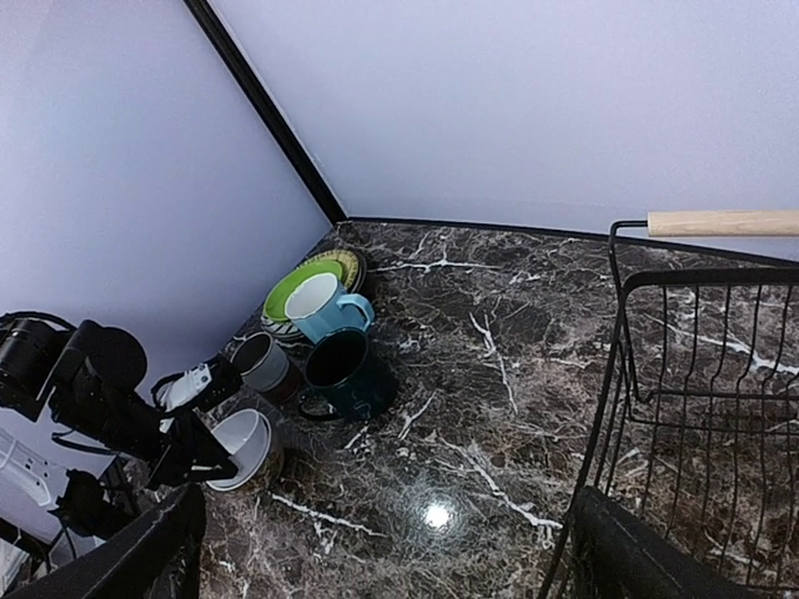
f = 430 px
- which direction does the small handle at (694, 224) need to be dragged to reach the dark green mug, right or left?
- left
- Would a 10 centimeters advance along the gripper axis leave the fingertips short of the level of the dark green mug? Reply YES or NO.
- YES
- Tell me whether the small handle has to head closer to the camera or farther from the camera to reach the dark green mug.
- farther
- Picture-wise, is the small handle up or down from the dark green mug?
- up
